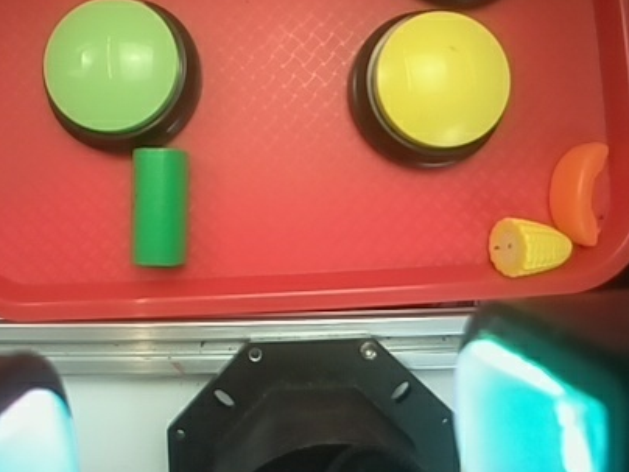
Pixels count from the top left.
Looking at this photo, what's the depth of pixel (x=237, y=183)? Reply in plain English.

0.297 m or so.

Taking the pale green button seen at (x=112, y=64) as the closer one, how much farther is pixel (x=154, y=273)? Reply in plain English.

Estimated 0.043 m.

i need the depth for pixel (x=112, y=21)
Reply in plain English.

Depth: 0.250 m.

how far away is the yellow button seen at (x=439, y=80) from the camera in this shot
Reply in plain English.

Approximately 0.268 m.

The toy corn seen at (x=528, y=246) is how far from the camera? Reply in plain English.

The depth is 0.292 m.

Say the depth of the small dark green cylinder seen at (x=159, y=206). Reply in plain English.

Depth: 0.262 m.

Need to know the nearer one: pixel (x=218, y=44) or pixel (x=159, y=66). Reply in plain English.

It's pixel (x=159, y=66).

